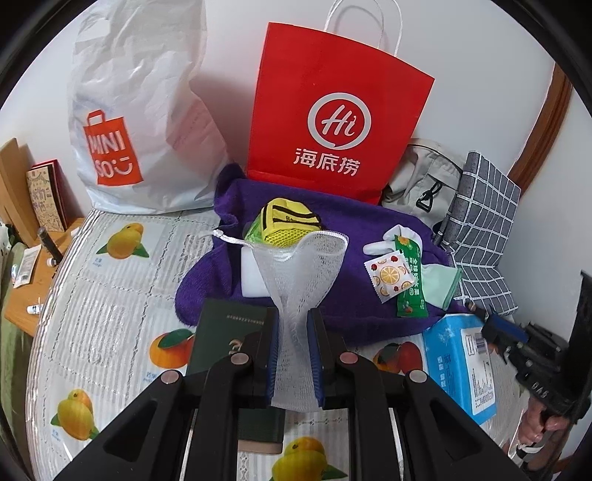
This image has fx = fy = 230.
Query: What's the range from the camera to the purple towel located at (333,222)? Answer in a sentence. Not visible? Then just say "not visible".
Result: The distance between the lens and the purple towel located at (333,222) is 35.4 cm.
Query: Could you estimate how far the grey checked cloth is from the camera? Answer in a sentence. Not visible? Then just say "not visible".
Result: The grey checked cloth is at a depth of 33.2 cm.
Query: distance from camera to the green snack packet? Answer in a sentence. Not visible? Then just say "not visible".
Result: The depth at the green snack packet is 28.6 cm.
